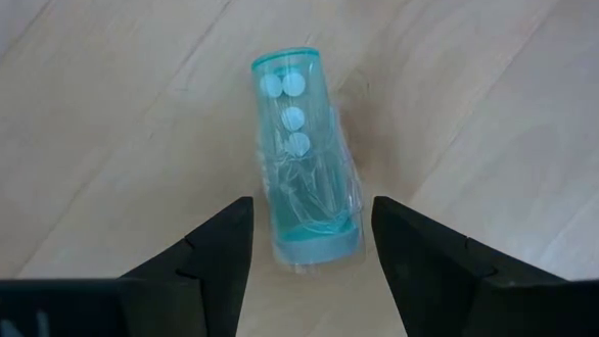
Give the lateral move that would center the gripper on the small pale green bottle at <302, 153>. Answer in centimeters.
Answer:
0.3 cm to the left
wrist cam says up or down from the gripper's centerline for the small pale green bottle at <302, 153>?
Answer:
Up
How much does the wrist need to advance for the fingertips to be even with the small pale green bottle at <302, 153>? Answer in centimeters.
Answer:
0.8 cm
